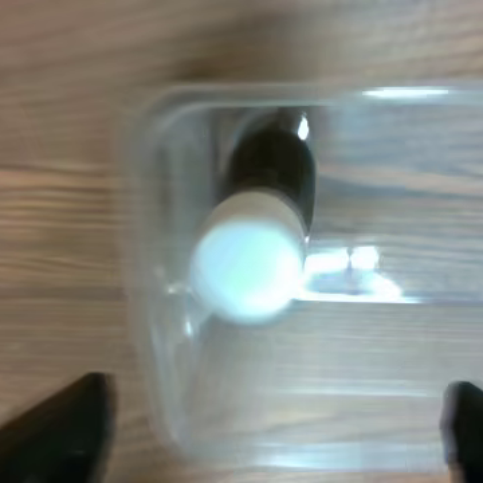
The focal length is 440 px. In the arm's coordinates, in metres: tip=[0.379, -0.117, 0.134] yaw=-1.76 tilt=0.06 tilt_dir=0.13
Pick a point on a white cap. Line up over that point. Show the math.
White cap: at (251, 247)
Going straight down, the gripper lands at: (279, 284)
Gap right in the image ≈ -0.008 m
Gap up in the image ≈ 0.012 m
Image right, in the arm's axes = (cos(yaw), sin(yaw)) = (cos(-1.76), sin(-1.76)) = (-0.188, -0.982)
Image up, in the arm's axes = (-sin(yaw), cos(yaw)) = (0.982, -0.188)
Move = gap right × image right + gap up × image up = -0.008 × (-0.188, -0.982) + 0.012 × (0.982, -0.188) = (0.013, 0.006) m
Goal = tip + move = (0.379, -0.117) + (0.013, 0.006) = (0.392, -0.111) m
Distance to move = √(0.013² + 0.006²) = 0.014 m
Already lined up (within 0.02 m)? 0.014 < 0.02, so yes
